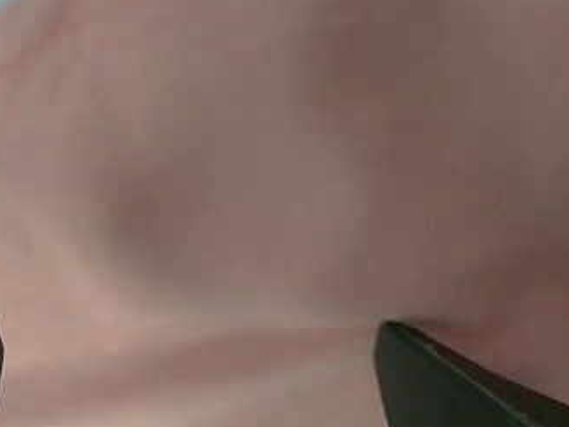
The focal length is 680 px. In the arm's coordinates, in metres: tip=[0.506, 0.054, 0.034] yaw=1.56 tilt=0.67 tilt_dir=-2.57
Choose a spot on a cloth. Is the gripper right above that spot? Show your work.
Cloth: pixel (418, 75)
Spot straight below the gripper: (222, 306)
Error right in the image ~ 0.041 m
Error up in the image ~ 0.056 m
Image right, in the arm's axes = (cos(yaw), sin(yaw)) = (cos(1.56), sin(1.56)) = (0.011, 1.000)
Image up, in the arm's axes = (-sin(yaw), cos(yaw)) = (-1.000, 0.011)
Move = error right * image right + error up * image up = 0.041 * (0.011, 1.000) + 0.056 * (-1.000, 0.011) = (-0.056, 0.042) m
Goal = tip + move = (0.506, 0.054) + (-0.056, 0.042) = (0.450, 0.096) m
Distance to move = sqrt((-0.056)**2 + 0.042**2) = 0.070 m
Lined up (within 0.02 m)? 0.070 >= 0.02, so no
